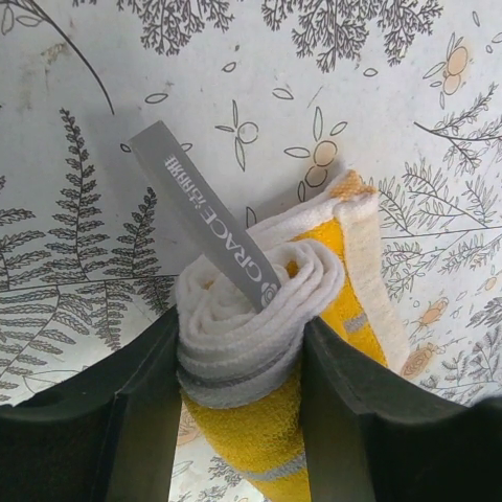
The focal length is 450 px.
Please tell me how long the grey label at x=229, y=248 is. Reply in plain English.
Measured along its longest side, the grey label at x=229, y=248 is about 5.6 centimeters.
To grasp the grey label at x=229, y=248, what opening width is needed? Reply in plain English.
The estimated width of the grey label at x=229, y=248 is 1.1 centimeters.
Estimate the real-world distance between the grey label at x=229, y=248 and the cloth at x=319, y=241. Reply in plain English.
The distance separating the grey label at x=229, y=248 and the cloth at x=319, y=241 is roughly 3.9 centimeters.
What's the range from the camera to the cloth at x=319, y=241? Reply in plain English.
The depth of the cloth at x=319, y=241 is 14.9 centimeters.
